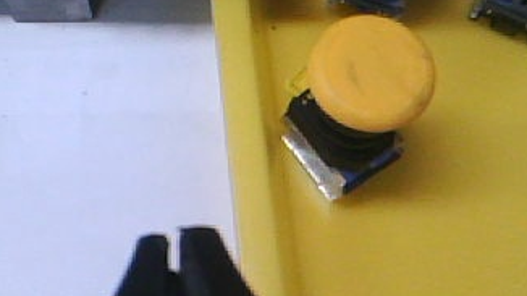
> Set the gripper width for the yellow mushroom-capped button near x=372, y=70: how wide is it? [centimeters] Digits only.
3.7
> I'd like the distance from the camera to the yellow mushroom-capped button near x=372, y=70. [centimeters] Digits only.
23.7
